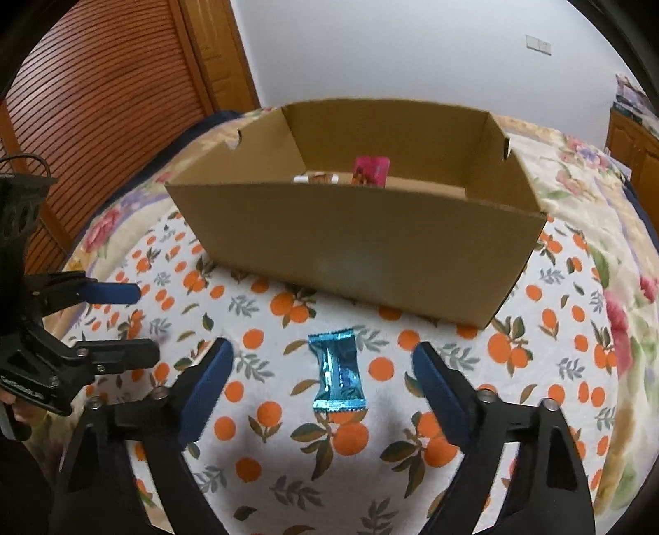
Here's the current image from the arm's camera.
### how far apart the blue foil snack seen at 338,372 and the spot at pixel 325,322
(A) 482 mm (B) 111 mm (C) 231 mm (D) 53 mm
D

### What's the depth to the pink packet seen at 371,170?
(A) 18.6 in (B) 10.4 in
B

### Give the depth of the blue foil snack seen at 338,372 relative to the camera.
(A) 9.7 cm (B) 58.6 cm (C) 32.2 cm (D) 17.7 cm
D

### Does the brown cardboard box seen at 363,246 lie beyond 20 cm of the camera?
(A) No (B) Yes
A

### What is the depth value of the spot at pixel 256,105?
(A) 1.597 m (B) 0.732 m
A

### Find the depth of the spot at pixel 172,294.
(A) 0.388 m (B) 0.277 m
B

